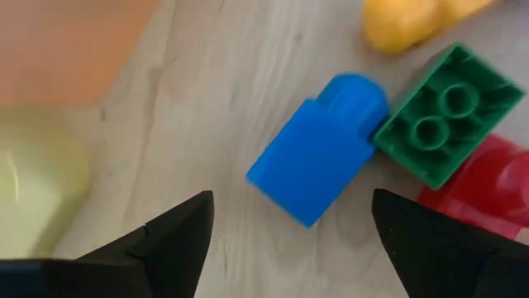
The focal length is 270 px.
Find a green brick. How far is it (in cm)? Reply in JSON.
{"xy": [443, 116], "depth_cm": 10.4}
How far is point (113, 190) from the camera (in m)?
0.15
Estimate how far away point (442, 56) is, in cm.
10.3
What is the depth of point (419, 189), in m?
0.13
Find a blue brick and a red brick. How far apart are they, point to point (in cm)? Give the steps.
Blue brick: at (318, 161), depth ≈ 10.6 cm
Red brick: at (474, 186), depth ≈ 9.8 cm
Offset across the image ≈ 5.7 cm
Depth offset = 10.6 − 9.8 = 0.8 cm
Straight-line distance = √(offset across the image² + depth offset²) = √(5.7² + 0.8²) = 5.8 cm
